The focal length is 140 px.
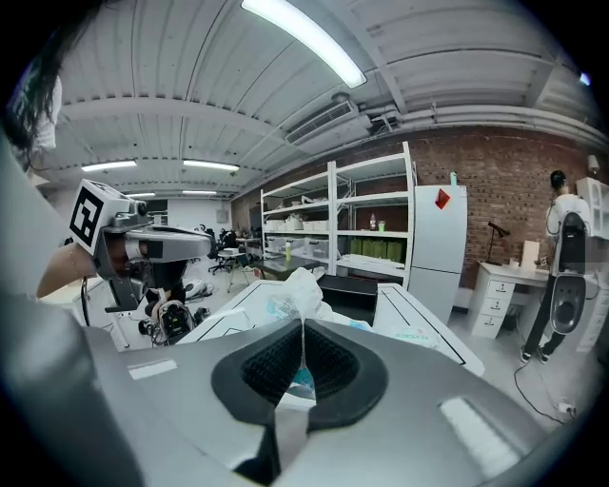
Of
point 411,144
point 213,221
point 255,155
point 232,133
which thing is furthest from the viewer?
point 213,221

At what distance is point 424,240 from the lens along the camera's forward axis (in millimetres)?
1226

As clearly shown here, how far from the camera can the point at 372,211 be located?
2.190m

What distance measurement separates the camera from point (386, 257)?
1746mm

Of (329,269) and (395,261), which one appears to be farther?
(329,269)

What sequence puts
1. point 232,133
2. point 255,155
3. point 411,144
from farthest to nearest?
point 255,155
point 232,133
point 411,144

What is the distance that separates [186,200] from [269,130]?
500.0 cm

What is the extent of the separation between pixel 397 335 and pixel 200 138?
371.7 cm

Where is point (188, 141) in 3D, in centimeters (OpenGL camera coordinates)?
(-232.6, 211.3, -203.6)

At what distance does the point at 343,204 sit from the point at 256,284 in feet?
5.964

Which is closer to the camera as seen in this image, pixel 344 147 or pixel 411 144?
pixel 411 144

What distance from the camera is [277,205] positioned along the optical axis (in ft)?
12.902

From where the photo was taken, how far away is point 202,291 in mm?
2164

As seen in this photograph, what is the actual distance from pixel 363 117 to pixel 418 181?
3.871 ft

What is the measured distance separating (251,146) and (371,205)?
283.0 cm

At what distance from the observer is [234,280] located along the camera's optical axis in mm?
2957

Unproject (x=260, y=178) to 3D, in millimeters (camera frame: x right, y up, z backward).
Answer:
(-1532, 2352, -4608)

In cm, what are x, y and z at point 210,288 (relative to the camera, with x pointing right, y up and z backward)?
(-174.3, -80.0, -234.4)

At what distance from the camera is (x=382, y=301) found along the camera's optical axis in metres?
0.552

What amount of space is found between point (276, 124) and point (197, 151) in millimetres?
1992

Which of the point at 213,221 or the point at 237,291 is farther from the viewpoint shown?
the point at 213,221

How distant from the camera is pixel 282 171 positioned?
3.685 m

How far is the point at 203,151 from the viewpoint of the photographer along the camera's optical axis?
2548 mm
